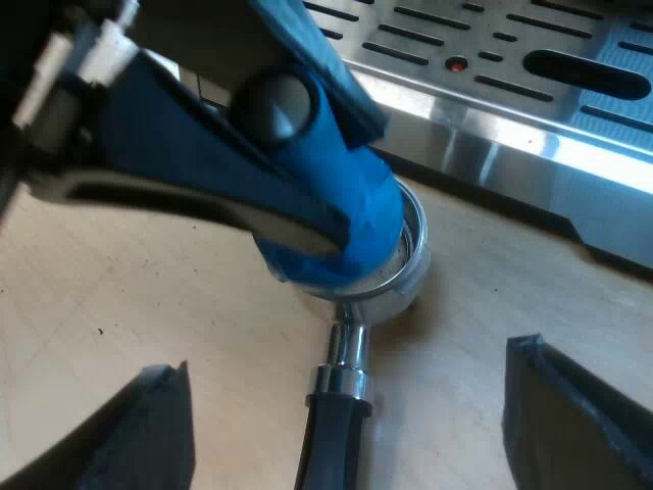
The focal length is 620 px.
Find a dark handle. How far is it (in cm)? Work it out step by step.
Position in the image: (332, 438)
Edge pixels: (304, 439), (359, 448)
Size in pixels = √((359 − 304)² + (448 − 439)²) = 56 px
True size ≈ 2.0 cm
Distance = focal length × true size / size in pixels = 620 × 2.0 / 56 = 22.1 cm
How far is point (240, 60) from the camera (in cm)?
16.5
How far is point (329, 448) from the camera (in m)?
0.224
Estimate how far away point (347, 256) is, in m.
0.189
